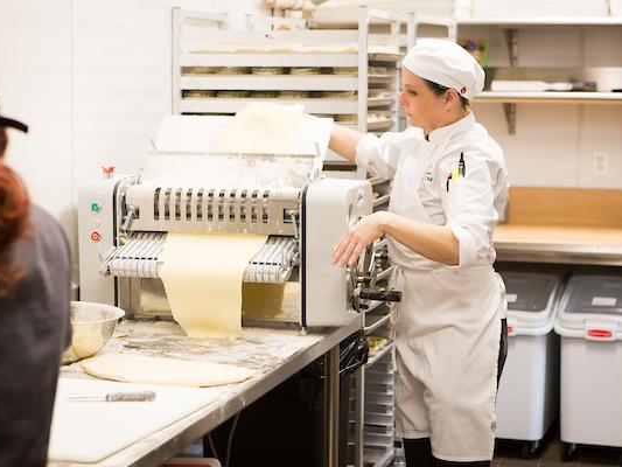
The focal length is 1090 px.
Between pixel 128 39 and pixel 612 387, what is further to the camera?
pixel 612 387

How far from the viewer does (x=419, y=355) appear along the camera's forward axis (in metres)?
3.19

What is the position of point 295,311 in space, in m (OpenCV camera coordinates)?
(-0.04, 0.20, 2.86)

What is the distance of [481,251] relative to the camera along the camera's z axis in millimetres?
2984

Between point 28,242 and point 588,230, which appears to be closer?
point 28,242

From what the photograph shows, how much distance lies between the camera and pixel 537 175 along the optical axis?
538cm

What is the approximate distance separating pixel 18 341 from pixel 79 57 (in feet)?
6.22

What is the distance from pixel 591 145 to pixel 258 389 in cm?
336

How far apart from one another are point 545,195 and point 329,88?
2026 mm

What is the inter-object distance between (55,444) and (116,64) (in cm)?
168

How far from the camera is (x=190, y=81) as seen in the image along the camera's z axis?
3.69 m

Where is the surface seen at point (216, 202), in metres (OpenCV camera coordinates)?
(-0.25, -0.08, 2.83)

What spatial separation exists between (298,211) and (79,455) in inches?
44.1

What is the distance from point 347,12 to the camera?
13.8 feet

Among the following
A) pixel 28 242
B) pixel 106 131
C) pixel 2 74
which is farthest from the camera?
pixel 106 131

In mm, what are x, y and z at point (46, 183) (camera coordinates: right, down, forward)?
(-711, -133, 2925)

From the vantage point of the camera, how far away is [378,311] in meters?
4.07

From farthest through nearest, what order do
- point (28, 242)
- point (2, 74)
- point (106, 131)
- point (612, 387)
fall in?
1. point (612, 387)
2. point (106, 131)
3. point (2, 74)
4. point (28, 242)

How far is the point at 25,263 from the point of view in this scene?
130 cm

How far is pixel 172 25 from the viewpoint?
3.69 m

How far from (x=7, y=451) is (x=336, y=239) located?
1528 millimetres

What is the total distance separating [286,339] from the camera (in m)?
2.78
